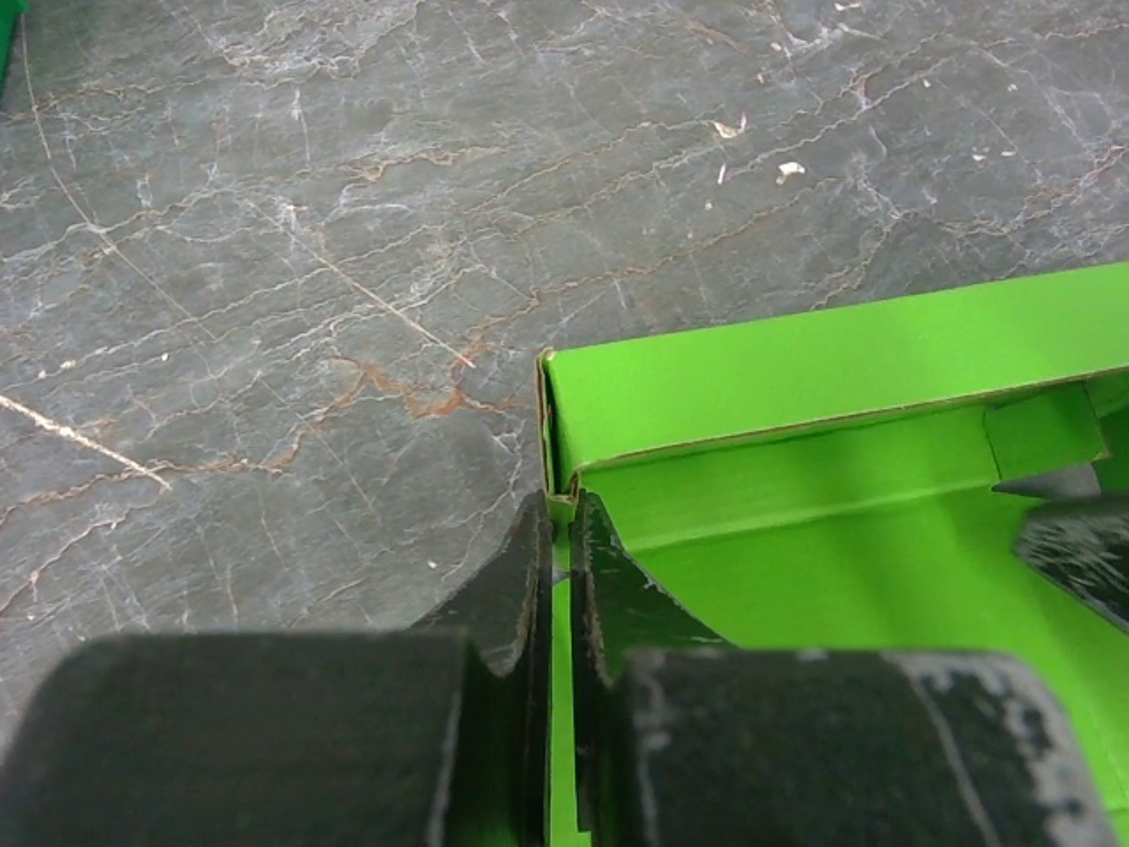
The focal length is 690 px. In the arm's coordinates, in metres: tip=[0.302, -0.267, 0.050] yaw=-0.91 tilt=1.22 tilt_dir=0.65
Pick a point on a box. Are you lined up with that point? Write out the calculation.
Box: at (798, 468)
Going straight down, the gripper lands at: (564, 515)
Offset right in the image ~ 0.064 m
Offset up in the image ~ 0.020 m
Image right, in the arm's axes = (cos(yaw), sin(yaw)) = (cos(-0.91), sin(-0.91)) = (0.614, -0.790)
Image up, in the arm's axes = (-sin(yaw), cos(yaw)) = (0.790, 0.614)
Move = offset right * image right + offset up * image up = 0.064 * (0.614, -0.790) + 0.020 * (0.790, 0.614) = (0.055, -0.038) m
Goal = tip + move = (0.302, -0.267) + (0.055, -0.038) = (0.357, -0.305) m
Distance to move = sqrt(0.055**2 + (-0.038)**2) = 0.067 m
Lined up (within 0.02 m)? 0.067 >= 0.02, so no
